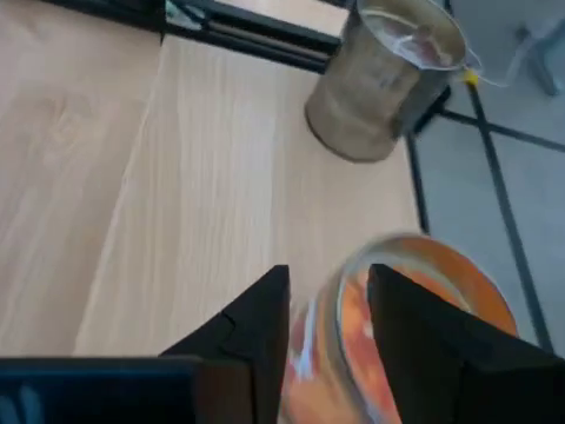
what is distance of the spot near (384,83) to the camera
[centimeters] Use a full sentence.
Along the camera's viewing axis, the spot near (384,83) is 21.9 centimetres out.

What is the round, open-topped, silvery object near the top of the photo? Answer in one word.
Can

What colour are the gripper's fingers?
Black

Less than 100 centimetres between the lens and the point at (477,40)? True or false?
False.

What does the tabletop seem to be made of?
It seems to be made of light wood.

